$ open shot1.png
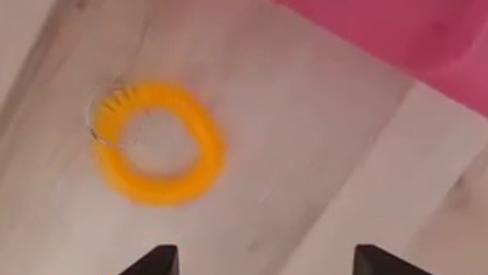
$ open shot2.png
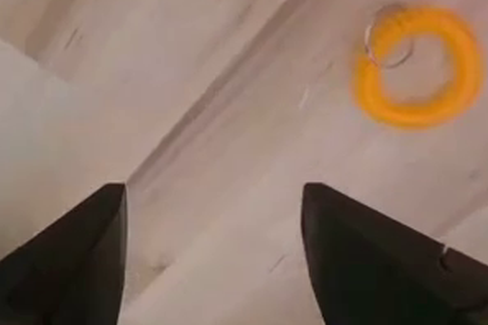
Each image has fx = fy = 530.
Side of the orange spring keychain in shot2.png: right.
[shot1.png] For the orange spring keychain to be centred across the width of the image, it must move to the right.
